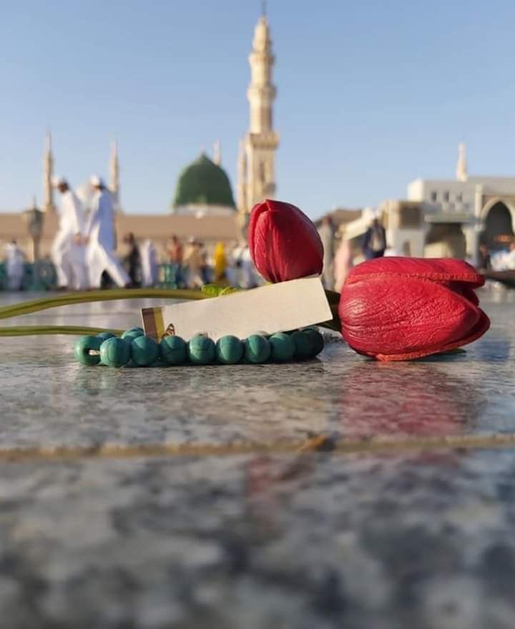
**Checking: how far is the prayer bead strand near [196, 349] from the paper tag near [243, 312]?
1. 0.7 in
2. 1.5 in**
1. 0.7 in

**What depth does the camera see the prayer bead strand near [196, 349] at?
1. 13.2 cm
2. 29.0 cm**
2. 29.0 cm

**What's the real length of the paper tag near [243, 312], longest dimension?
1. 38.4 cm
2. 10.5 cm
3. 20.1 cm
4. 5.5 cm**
4. 5.5 cm

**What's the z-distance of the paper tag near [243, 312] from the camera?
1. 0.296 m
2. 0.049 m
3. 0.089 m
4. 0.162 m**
1. 0.296 m

